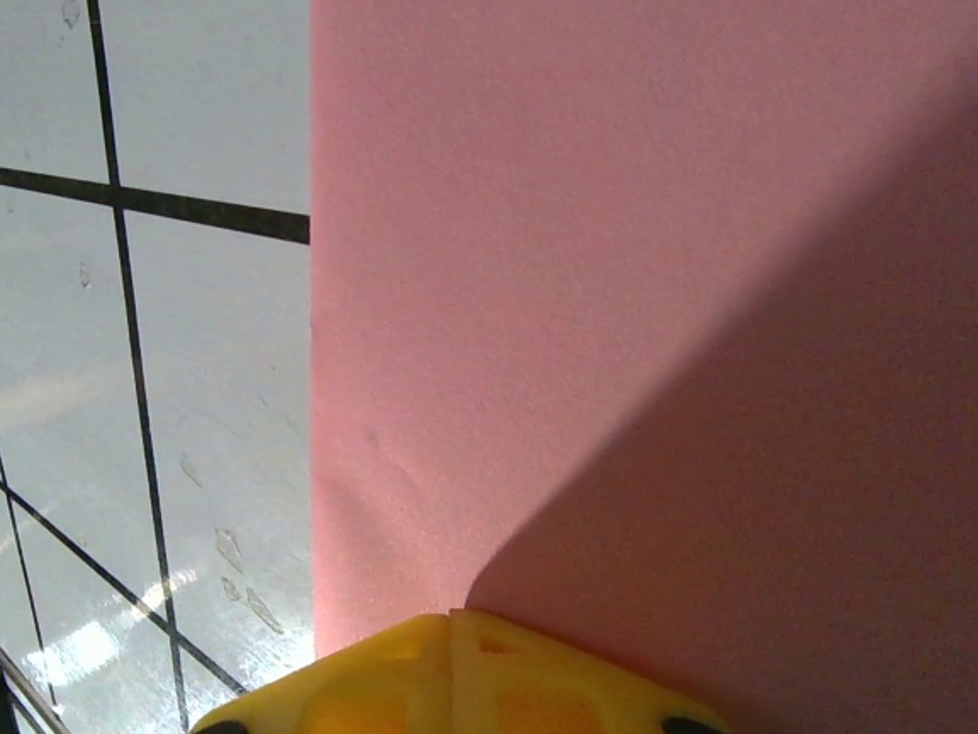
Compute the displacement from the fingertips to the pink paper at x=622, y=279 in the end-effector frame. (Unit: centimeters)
1.6cm right / 5.4cm up / 0.4cm back

